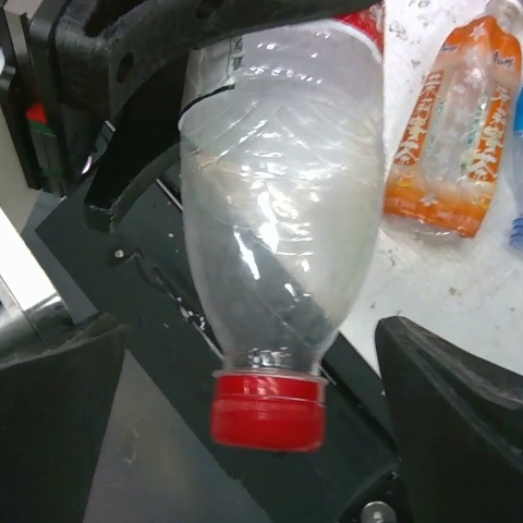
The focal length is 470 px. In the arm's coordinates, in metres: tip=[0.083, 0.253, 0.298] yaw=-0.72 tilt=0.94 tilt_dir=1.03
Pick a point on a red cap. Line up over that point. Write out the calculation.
Red cap: at (268, 408)
Going straight down, the gripper lands at: (247, 318)
Gap right in the picture ≈ 0.012 m
Gap up in the picture ≈ -0.021 m
Picture right, in the arm's axes = (cos(yaw), sin(yaw)) = (cos(-0.72), sin(-0.72)) = (0.752, -0.659)
Picture up, in the arm's axes = (-sin(yaw), cos(yaw)) = (0.659, 0.752)
Move = gap right × picture right + gap up × picture up = 0.012 × (0.752, -0.659) + (-0.021) × (0.659, 0.752) = (-0.005, -0.024) m
Goal = tip + move = (0.083, 0.253) + (-0.005, -0.024) = (0.078, 0.229) m
Distance to move = √((-0.005)² + (-0.024)²) = 0.025 m
Lined up to begin with (within 0.02 m)? 0.025 ≥ 0.02, so no
